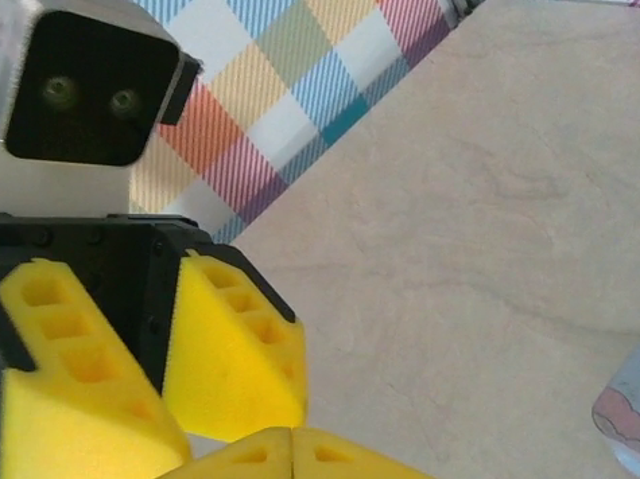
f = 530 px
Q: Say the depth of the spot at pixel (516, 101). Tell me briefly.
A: 61.2 cm.
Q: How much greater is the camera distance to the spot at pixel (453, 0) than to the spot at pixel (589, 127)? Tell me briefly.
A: It's 27.8 cm farther away.
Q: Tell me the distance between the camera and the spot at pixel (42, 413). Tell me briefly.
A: It's 9.4 cm away.
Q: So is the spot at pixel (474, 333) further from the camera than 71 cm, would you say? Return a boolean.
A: False
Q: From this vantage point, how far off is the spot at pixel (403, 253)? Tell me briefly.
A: Around 55.9 cm.
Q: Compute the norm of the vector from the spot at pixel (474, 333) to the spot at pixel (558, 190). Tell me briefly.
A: approx 16.1 cm
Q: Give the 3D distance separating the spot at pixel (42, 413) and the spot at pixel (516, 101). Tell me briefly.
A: 61.4 cm
